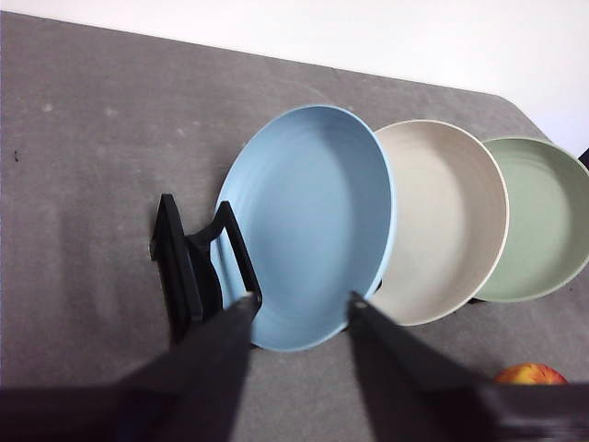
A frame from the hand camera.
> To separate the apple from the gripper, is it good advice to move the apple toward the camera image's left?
no
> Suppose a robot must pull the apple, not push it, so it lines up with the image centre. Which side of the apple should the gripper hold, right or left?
left
